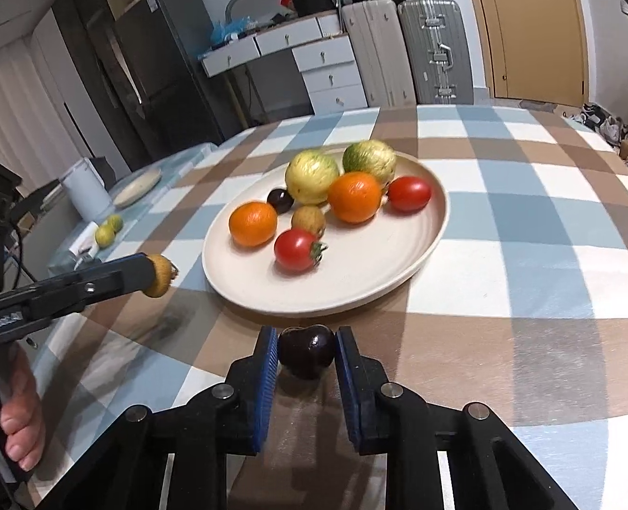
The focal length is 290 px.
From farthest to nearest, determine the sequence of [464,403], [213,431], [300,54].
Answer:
[300,54] → [464,403] → [213,431]

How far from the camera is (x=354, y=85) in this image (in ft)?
5.296

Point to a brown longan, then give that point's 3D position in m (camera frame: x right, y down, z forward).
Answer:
(159, 275), at (-0.091, 0.011, 0.153)

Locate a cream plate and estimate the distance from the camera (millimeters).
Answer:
(395, 261), 199 millimeters

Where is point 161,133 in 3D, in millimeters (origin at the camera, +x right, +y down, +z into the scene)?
(-1494, -1214, 2386)

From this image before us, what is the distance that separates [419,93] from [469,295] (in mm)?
1777

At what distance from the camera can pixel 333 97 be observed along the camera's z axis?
173.6 cm

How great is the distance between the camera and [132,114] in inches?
89.90

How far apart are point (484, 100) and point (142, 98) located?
3.079 metres

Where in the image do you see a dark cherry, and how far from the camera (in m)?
(306, 350), 0.126 m

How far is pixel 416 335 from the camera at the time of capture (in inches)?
6.18

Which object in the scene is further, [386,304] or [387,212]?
[387,212]

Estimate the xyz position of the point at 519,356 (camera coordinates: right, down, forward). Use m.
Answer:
(0.116, 0.055, 0.124)

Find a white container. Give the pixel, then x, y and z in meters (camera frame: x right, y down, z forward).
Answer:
(85,190), at (-0.889, -0.264, 0.847)

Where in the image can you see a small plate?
(137, 188)

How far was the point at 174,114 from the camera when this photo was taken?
2180 millimetres

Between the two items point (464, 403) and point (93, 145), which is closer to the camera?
point (464, 403)

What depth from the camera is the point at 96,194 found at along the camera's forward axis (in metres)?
0.890

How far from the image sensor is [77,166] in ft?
2.619

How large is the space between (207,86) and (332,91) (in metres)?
1.090

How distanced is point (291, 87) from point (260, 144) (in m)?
2.250

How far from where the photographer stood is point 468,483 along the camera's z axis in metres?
0.049
